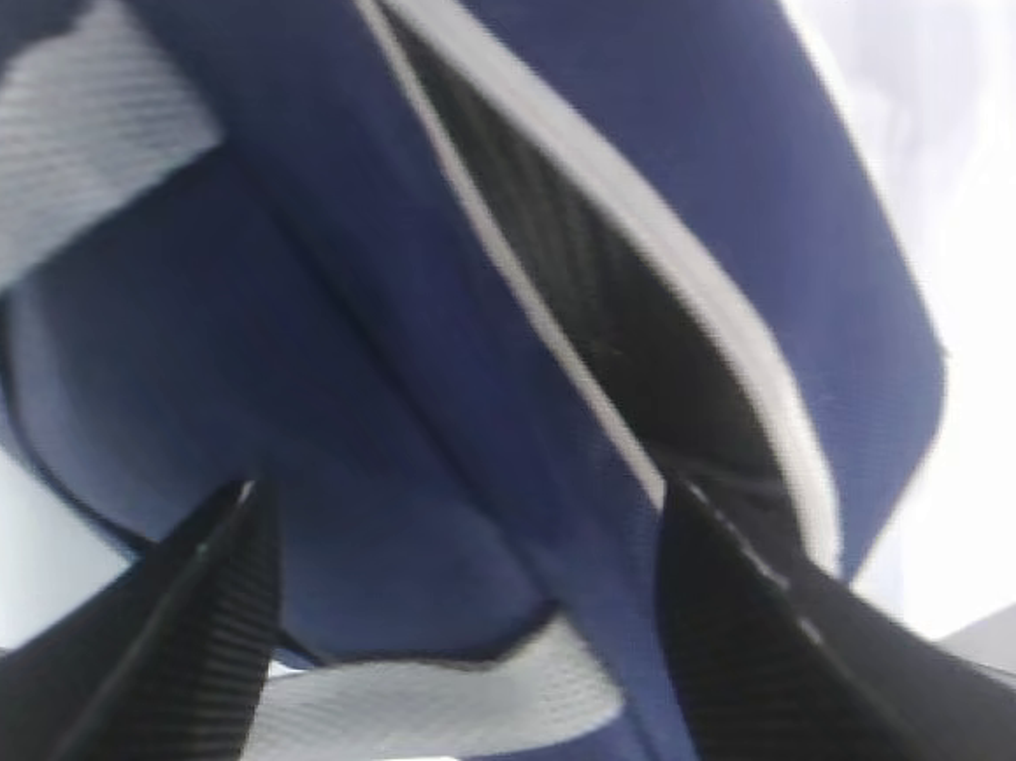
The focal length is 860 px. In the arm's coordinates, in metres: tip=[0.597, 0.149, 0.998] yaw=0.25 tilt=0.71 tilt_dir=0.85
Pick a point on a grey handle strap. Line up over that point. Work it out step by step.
Grey handle strap: pixel (439, 698)
Spot straight below the gripper: (125, 419)
Gap right in the image ≈ 0.006 m
Gap up in the image ≈ -0.028 m
Image right, in the arm's axes = (cos(yaw), sin(yaw)) = (cos(0.25), sin(0.25)) = (0.969, 0.247)
Image up, in the arm's axes = (-sin(yaw), cos(yaw)) = (-0.247, 0.969)
Move = gap right × image right + gap up × image up = 0.006 × (0.969, 0.247) + (-0.028) × (-0.247, 0.969) = (0.013, -0.026) m
New position = tip + move = (0.597, 0.149) + (0.013, -0.026) = (0.610, 0.123) m
Length of the move = √(0.013² + (-0.026)²) = 0.029 m
Lined up already (within 0.02 m)? 0.029 ≥ 0.02, so no
